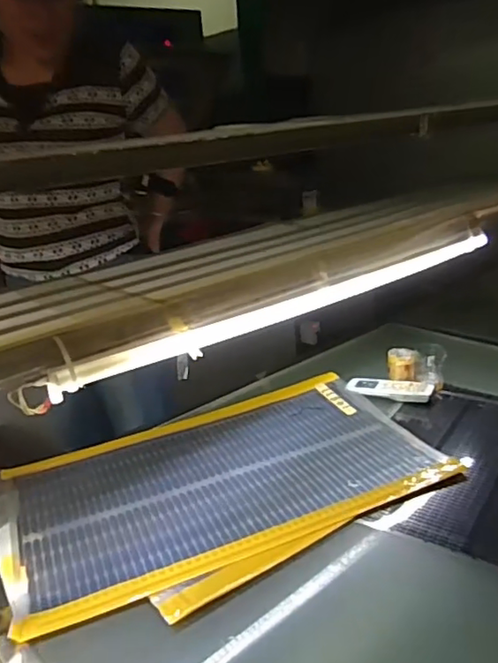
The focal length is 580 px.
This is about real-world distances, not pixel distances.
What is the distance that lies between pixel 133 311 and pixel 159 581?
33.3 cm

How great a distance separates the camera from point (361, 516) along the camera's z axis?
0.80 meters

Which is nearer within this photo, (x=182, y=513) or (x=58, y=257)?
(x=182, y=513)

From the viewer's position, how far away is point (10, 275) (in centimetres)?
132.2

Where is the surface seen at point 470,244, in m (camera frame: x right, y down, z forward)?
(0.438, -0.171, 1.157)

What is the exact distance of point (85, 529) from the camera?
2.711 feet

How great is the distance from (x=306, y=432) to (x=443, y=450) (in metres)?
0.23

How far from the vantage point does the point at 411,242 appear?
104.4 cm

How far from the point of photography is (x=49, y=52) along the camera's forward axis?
3.799ft

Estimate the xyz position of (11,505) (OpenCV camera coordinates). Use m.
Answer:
(-0.371, 0.272, 0.902)

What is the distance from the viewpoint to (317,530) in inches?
30.61

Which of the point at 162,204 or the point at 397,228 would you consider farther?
the point at 162,204

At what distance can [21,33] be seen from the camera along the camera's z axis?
3.704 feet

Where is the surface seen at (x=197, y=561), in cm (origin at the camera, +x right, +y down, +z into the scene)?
(-6.6, 29.4, 73.9)

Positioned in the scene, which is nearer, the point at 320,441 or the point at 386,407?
the point at 320,441

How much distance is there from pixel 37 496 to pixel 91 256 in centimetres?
54.6

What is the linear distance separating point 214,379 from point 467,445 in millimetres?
1569

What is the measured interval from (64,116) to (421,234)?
0.74 m

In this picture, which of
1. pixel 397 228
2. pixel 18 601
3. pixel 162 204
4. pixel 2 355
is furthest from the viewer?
pixel 162 204

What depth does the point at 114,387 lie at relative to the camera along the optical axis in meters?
1.41

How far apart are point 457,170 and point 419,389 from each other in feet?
5.20

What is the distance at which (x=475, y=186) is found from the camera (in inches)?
96.28

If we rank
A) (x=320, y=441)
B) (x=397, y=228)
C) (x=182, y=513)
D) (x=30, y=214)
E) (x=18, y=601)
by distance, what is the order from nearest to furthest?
1. (x=18, y=601)
2. (x=182, y=513)
3. (x=320, y=441)
4. (x=397, y=228)
5. (x=30, y=214)
